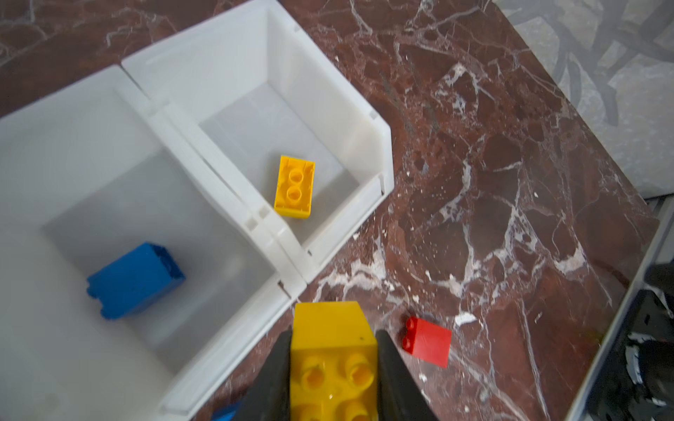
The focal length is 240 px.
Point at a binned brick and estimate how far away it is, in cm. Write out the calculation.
Location: (294, 187)
Opposite edges: (290, 217), (299, 159)
Apparent span = sqrt((299 - 290)^2 + (217 - 159)^2) = 59 px
Physical span: about 5.1 cm
Depth = focal length * physical span / apparent span = 240 * 5.1 / 59 = 20.7 cm
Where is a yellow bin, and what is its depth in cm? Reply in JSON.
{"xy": [237, 54], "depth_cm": 19.7}
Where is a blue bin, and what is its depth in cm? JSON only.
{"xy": [73, 145], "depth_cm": 15.1}
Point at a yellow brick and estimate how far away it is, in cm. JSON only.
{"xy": [330, 379], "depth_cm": 8.2}
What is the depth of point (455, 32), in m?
0.365
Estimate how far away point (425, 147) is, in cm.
29.7
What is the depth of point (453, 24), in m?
0.368
